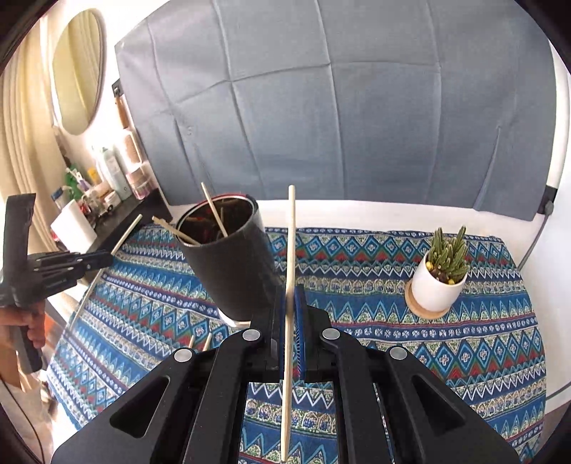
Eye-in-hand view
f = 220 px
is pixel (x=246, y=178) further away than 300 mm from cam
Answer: Yes.
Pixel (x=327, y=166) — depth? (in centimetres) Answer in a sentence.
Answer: The range from the camera to pixel (x=327, y=166) is 45.4 cm.
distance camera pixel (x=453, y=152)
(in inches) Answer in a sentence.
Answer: The estimated depth of pixel (x=453, y=152) from the camera is 13.0 in.
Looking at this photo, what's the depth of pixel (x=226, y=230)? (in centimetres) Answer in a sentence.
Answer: In this image, the depth of pixel (x=226, y=230) is roughly 30.0 cm.
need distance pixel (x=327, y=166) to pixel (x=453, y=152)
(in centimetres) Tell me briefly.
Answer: Straight-line distance, pixel (x=327, y=166) to pixel (x=453, y=152): 28.7 cm.
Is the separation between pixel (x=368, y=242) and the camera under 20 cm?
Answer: No.
